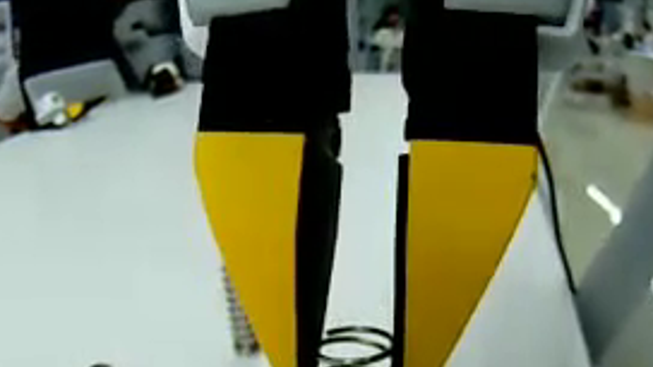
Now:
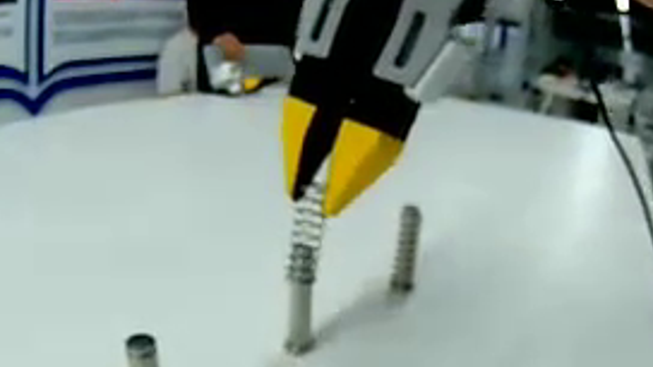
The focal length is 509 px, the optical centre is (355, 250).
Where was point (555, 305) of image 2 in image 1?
hidden
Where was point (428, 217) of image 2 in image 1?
hidden
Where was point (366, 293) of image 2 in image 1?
[211, 360]
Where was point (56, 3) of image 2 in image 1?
out of view
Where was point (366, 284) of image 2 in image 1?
[210, 345]
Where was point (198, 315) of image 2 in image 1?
out of view
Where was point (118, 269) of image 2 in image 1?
out of view
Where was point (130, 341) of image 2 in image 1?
out of view
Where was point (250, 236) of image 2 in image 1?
[76, 310]
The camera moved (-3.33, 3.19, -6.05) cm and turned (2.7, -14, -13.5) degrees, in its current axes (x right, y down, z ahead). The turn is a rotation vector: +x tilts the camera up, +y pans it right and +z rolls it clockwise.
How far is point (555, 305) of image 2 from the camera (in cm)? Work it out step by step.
Match in image 1: hidden, so can't triangulate
Depth by eye ≈ 34.3 cm
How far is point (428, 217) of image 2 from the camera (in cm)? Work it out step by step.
Match in image 1: hidden, so can't triangulate
Depth by eye ≈ 49.6 cm
